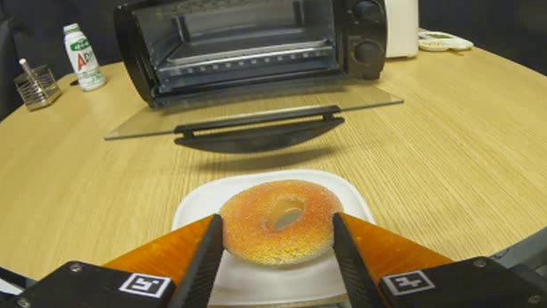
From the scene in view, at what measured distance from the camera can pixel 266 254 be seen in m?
0.142

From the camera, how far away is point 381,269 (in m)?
0.092

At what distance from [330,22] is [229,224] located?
0.327m

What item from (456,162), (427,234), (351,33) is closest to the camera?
(427,234)

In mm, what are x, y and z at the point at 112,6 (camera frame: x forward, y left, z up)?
(826, 607, 598)

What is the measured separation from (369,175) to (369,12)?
0.232 metres

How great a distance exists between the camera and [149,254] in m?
0.106

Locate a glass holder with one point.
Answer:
(37, 88)

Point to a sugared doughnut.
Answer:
[281,222]

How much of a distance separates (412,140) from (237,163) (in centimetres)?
18.7

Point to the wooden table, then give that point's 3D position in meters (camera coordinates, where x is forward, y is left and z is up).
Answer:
[467,161], at (0.243, -0.191, -0.015)

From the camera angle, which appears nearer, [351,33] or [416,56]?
[351,33]

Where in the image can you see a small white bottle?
(84, 56)

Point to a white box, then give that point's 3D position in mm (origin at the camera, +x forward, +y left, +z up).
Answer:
(401, 23), at (423, -224, 252)

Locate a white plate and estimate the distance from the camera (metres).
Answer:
(271, 286), 0.168 metres

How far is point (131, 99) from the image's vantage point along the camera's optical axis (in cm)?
49.7

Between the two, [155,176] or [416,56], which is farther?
[416,56]

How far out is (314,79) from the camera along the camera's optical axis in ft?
1.283

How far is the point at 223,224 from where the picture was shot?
15.7 centimetres

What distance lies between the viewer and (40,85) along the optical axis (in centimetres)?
53.0

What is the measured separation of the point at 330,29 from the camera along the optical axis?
35.7 centimetres

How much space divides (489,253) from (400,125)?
0.667ft

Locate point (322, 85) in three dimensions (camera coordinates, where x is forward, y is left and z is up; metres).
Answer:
(0.398, -0.069, 0.110)
